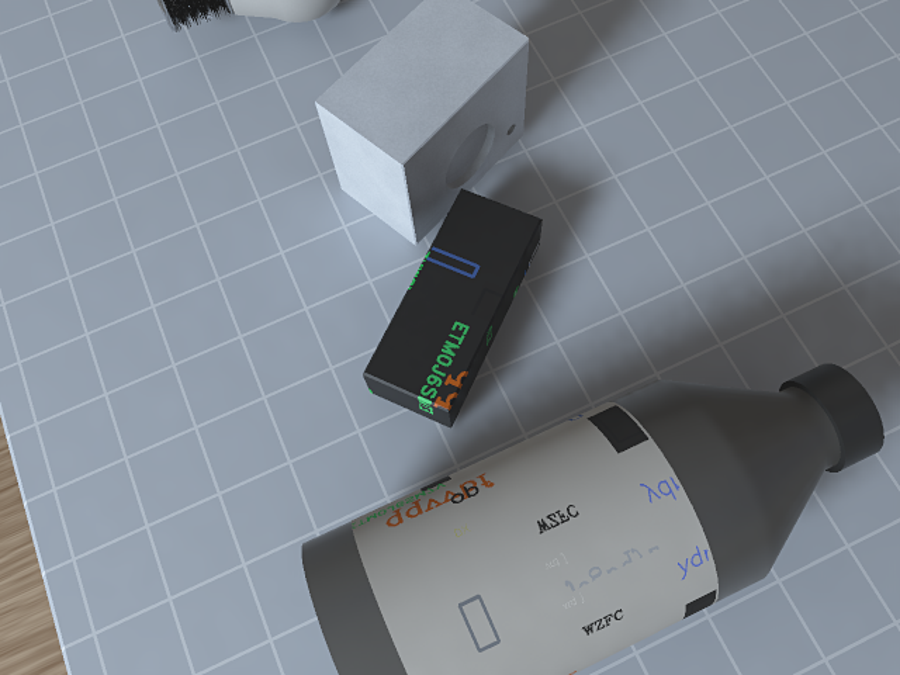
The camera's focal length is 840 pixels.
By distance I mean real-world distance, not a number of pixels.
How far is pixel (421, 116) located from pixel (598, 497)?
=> 13.4 centimetres
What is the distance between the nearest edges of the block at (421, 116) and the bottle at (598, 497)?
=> 9.2 centimetres
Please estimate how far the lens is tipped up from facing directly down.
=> 22 degrees
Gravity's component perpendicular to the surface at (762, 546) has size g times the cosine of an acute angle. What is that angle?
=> 49 degrees
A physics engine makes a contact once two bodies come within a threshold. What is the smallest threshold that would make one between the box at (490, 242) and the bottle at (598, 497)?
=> 2.3 centimetres
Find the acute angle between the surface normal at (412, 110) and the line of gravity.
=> 0 degrees
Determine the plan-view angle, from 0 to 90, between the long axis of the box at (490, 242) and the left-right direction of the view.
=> 65 degrees
